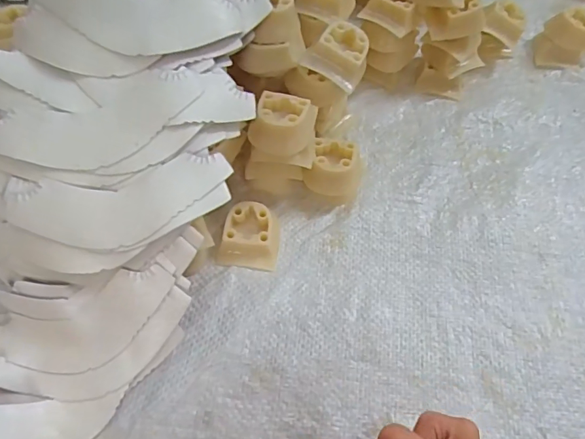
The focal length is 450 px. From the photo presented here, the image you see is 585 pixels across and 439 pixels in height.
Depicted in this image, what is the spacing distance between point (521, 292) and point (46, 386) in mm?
288

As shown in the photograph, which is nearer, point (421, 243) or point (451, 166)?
point (421, 243)

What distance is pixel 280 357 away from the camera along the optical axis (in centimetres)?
26.2

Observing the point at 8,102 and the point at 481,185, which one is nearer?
the point at 8,102

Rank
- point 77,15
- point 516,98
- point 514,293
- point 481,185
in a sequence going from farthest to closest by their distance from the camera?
point 516,98 > point 481,185 > point 514,293 > point 77,15

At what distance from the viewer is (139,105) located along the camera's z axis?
0.783ft

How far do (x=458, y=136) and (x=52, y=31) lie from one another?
28.1 cm

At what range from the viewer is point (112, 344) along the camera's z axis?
0.241m

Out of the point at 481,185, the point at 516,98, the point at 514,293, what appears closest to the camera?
the point at 514,293

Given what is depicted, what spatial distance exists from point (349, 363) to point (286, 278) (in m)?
0.065

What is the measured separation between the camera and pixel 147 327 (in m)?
0.241

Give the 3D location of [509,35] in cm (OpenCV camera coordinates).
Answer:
(17.6, -14.9, 36.5)

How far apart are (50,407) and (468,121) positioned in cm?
34.3

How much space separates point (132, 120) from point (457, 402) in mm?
238

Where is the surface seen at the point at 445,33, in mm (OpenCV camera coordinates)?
(114, -139, 335)

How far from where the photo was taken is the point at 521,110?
364mm

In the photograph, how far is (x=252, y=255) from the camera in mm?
287

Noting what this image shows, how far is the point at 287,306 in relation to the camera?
0.278 metres

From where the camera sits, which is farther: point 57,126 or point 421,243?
point 421,243

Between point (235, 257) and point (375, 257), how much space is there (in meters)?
0.092

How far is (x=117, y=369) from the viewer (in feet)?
0.789

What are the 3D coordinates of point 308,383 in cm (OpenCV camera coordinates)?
(0.9, 9.3, 25.5)

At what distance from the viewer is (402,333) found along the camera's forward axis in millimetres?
273
